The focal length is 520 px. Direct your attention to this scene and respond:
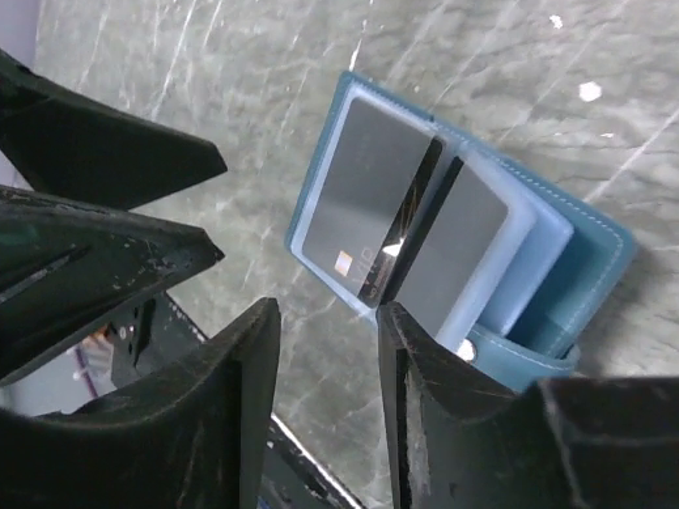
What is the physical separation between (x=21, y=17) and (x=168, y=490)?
2.286 feet

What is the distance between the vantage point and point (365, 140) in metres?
0.236

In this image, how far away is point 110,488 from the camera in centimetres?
5.3

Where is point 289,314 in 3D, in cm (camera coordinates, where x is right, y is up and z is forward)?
(-2.9, -3.5, 30.3)

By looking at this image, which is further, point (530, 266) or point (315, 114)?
point (315, 114)

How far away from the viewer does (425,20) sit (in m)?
0.223

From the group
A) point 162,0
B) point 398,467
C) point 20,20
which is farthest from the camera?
point 20,20

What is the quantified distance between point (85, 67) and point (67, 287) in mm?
426

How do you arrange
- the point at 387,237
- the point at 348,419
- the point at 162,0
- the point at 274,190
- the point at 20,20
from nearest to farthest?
1. the point at 387,237
2. the point at 348,419
3. the point at 274,190
4. the point at 162,0
5. the point at 20,20

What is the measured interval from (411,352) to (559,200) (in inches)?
3.97

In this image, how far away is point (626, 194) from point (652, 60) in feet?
0.144

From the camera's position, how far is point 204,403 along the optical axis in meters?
0.079

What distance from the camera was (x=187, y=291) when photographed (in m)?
0.385

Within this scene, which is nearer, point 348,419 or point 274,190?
point 348,419

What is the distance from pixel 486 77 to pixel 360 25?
0.255 ft

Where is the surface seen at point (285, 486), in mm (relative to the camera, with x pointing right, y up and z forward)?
(-32, -140, 313)

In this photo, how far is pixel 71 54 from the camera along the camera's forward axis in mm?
518

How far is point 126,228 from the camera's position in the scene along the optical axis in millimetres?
153

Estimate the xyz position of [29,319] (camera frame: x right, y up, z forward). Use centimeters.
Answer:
(-8.9, -1.9, 14.9)

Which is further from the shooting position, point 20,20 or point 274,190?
point 20,20

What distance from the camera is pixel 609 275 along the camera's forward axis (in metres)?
0.159

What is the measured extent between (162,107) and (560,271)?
0.327 metres

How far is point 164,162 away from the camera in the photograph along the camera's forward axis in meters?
0.206
